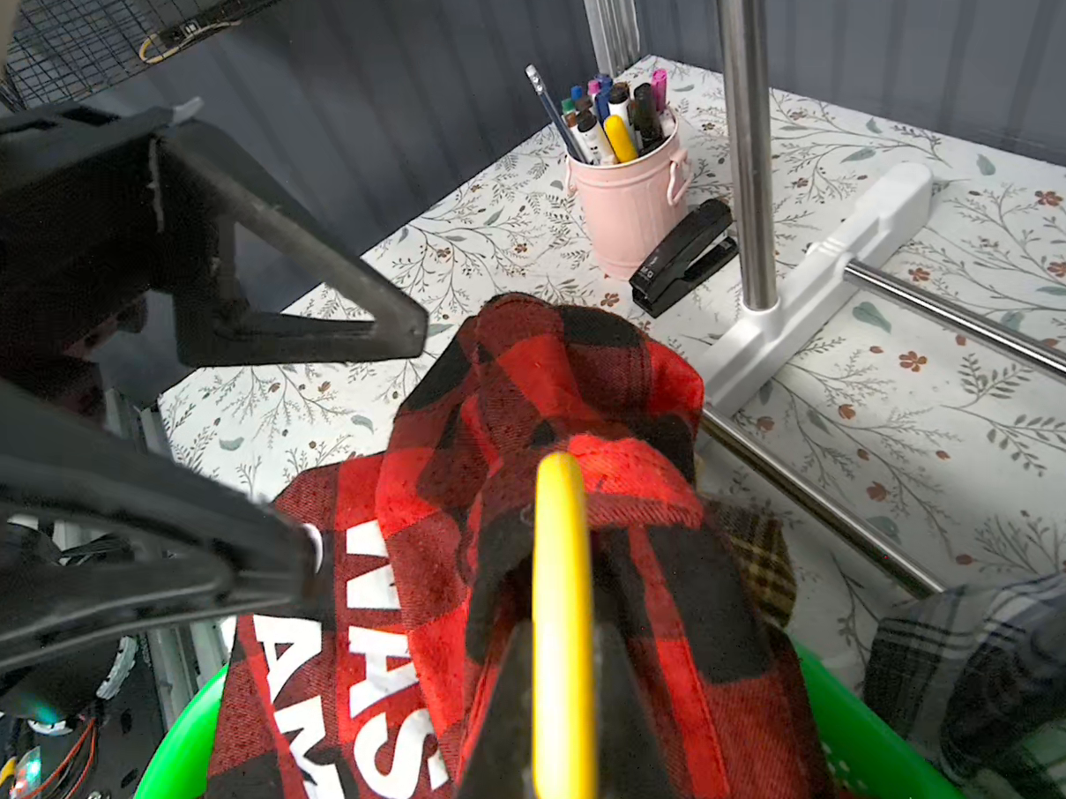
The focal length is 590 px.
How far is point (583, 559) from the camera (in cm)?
7.1
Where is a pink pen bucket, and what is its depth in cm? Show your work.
Location: (631, 195)
Endpoints: (585, 222), (686, 191)
Apparent size = √((686 - 585)² + (222 - 191)²) = 106 px
True size ≈ 8.6 cm
Distance = focal length × true size / apparent size = 590 × 8.6 / 106 = 47.9 cm
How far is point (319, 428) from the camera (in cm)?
52.2
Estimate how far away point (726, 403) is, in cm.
39.9
